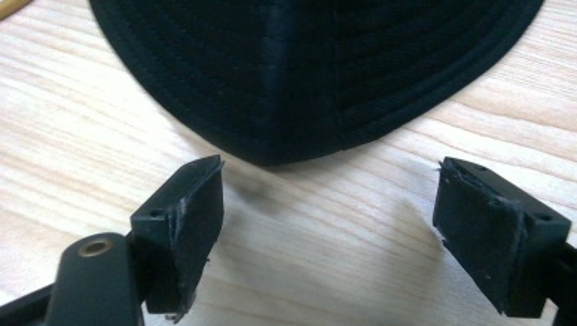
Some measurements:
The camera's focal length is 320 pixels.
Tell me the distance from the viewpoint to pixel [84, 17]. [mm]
~155mm
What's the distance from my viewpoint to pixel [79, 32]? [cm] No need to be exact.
~15cm
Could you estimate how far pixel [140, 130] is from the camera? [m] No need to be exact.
~0.13m
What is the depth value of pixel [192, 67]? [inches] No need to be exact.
~5in
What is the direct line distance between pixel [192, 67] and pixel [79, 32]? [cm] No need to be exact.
~7cm
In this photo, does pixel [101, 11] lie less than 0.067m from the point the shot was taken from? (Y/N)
N
